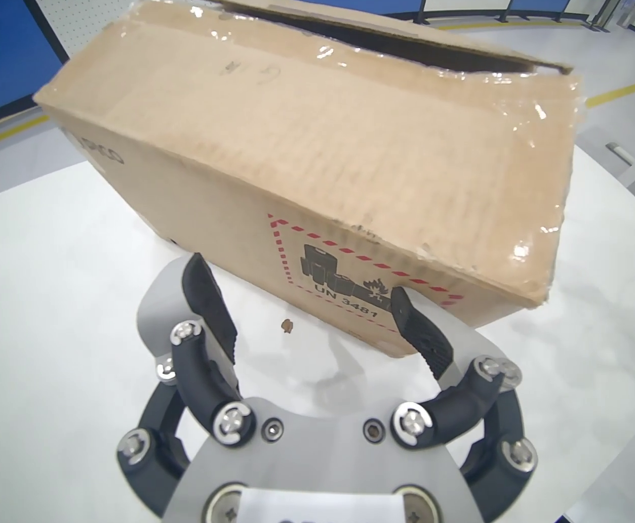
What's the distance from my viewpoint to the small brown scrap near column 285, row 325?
Approximately 9.3 in

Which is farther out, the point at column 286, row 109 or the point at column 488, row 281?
The point at column 286, row 109

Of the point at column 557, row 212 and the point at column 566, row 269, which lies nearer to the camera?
The point at column 557, row 212

